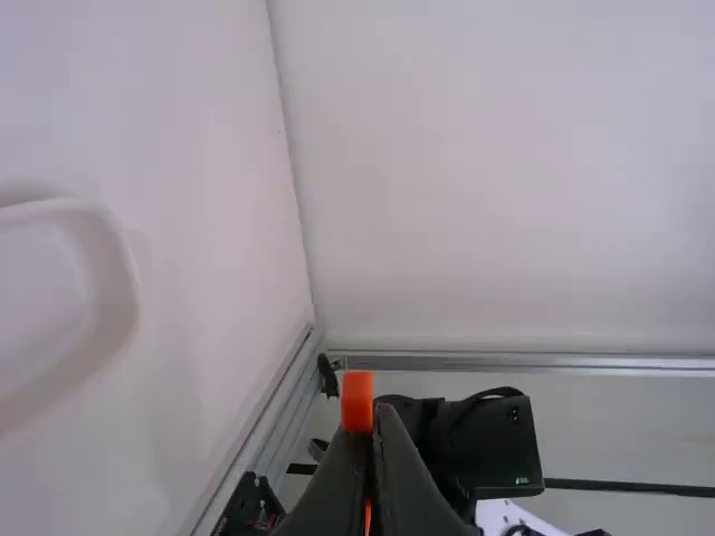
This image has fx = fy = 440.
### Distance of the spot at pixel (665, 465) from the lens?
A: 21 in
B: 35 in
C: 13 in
B

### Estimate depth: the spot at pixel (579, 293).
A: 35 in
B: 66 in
A

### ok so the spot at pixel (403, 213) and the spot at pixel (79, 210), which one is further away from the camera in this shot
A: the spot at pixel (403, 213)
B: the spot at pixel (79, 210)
A

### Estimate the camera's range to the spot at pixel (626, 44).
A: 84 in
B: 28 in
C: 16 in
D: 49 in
B

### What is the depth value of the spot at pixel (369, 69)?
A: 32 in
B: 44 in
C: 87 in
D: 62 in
A

